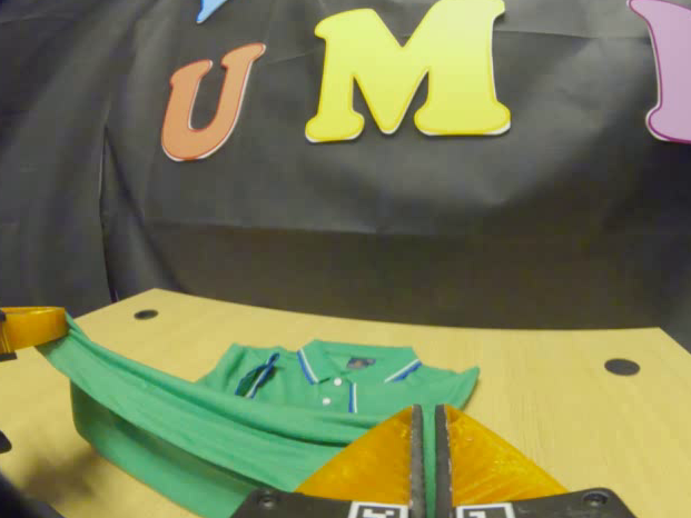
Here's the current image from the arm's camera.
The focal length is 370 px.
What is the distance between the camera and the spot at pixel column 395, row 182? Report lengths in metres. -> Roughly 0.545 m
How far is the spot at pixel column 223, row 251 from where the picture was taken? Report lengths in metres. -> Roughly 0.724 m
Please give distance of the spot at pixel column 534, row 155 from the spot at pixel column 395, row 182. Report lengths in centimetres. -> Roughly 22.1 cm
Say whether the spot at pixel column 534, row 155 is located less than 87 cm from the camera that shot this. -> Yep
